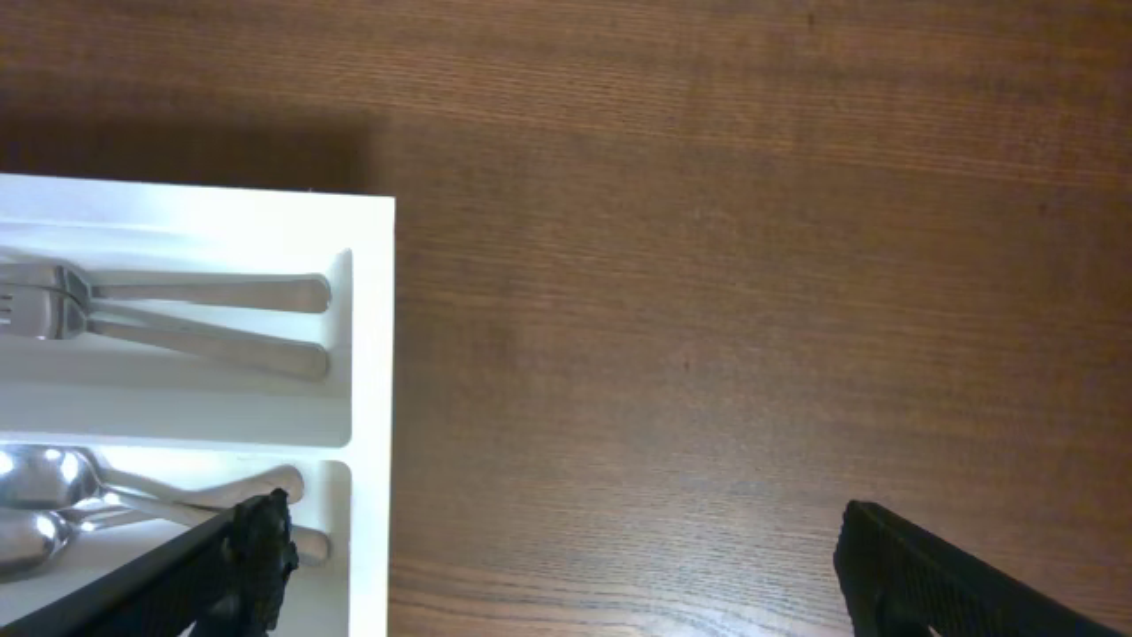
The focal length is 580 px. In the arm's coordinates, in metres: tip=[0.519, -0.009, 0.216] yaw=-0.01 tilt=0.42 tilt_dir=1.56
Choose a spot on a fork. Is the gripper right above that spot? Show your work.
Fork: pixel (41, 312)
Spot straight below the gripper: (562, 378)
Offset right in the picture ~ -0.276 m
Offset up in the picture ~ 0.035 m
Picture right, in the arm's axes = (cos(yaw), sin(yaw)) = (cos(-0.01), sin(-0.01)) = (1.000, -0.010)
Picture up, in the arm's axes = (-sin(yaw), cos(yaw)) = (0.010, 1.000)
Move = offset right * picture right + offset up * picture up = -0.276 * (1.000, -0.010) + 0.035 * (0.010, 1.000) = (-0.276, 0.038) m
Target = tip + move = (0.519, -0.009) + (-0.276, 0.038) = (0.243, 0.029) m
Distance to move = sqrt((-0.276)**2 + 0.038**2) = 0.279 m
Lined up (within 0.02 m)? 0.279 >= 0.02, so no
